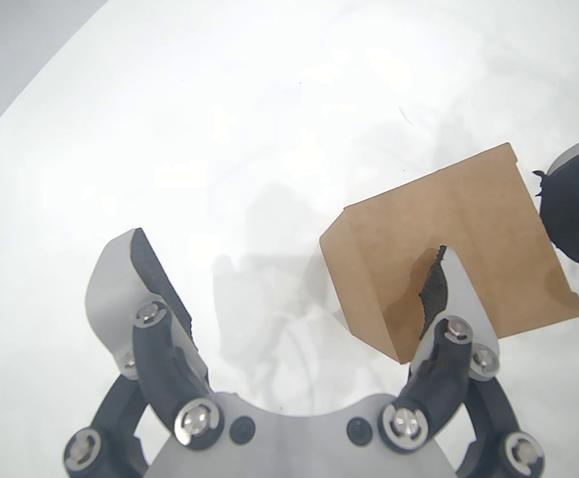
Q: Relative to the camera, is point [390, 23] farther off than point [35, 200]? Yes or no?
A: Yes
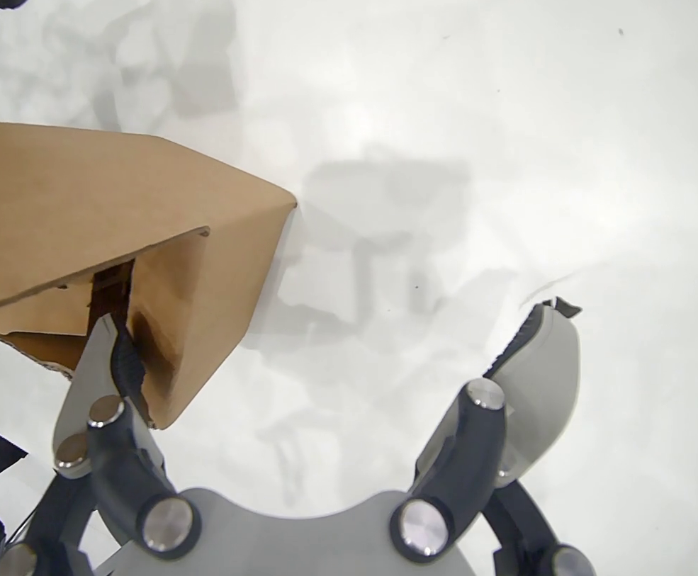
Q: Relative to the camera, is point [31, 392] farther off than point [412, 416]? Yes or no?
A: Yes
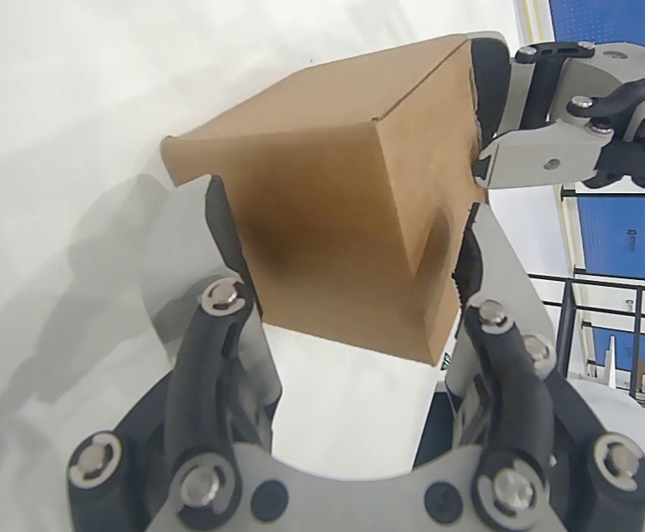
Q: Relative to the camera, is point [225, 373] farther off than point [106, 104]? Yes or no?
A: No
